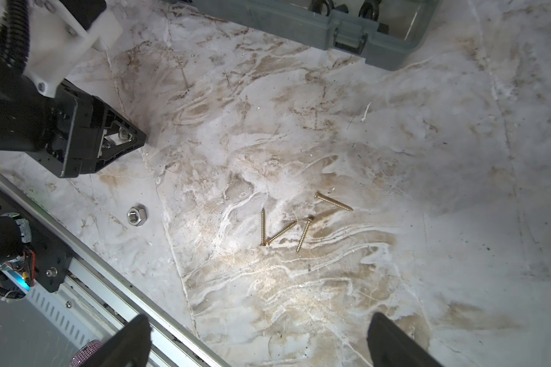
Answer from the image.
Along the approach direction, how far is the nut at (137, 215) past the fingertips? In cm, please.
18.9

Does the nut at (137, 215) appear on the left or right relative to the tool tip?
left

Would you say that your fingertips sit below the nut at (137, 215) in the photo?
yes

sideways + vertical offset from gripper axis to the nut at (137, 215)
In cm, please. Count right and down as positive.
(-15.6, 6.2)

